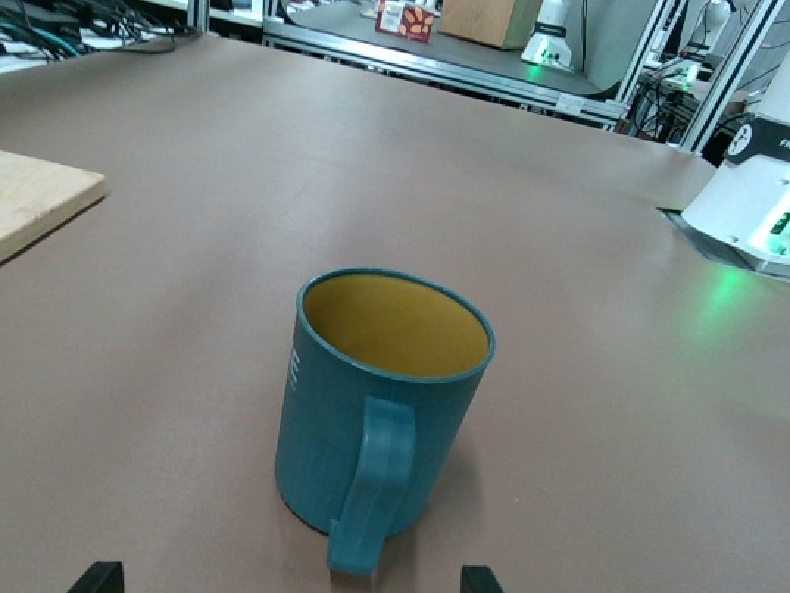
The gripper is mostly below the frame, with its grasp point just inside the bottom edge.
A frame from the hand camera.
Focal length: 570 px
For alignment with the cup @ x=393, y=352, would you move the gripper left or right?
Going by the photo, right.

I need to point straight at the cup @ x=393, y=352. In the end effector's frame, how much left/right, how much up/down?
The gripper should go 1.6in right and 2.2in up.

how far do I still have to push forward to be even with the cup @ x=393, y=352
Approximately 4.4in.

